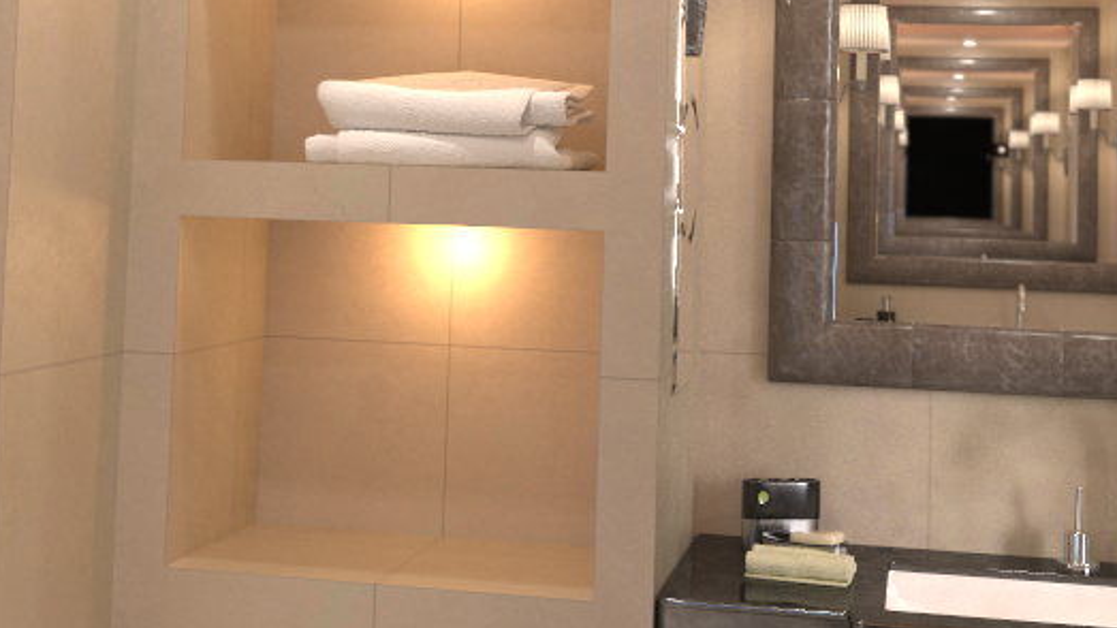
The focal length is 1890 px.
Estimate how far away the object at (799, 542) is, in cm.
275.4
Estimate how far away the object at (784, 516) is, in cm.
285.3
